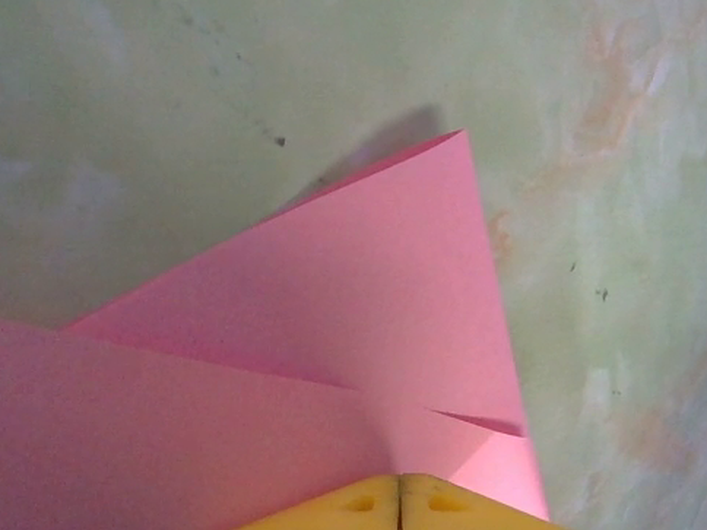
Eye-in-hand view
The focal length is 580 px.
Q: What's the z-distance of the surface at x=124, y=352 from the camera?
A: About 64 millimeters
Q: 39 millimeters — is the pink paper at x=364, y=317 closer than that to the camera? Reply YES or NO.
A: NO
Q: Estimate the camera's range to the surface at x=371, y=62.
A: About 81 millimeters
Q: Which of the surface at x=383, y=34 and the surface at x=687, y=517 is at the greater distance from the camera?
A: The surface at x=687, y=517
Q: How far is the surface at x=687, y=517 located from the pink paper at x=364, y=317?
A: About 176 millimeters
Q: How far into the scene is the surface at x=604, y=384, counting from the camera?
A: About 136 millimeters
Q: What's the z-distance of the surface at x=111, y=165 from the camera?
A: About 62 millimeters
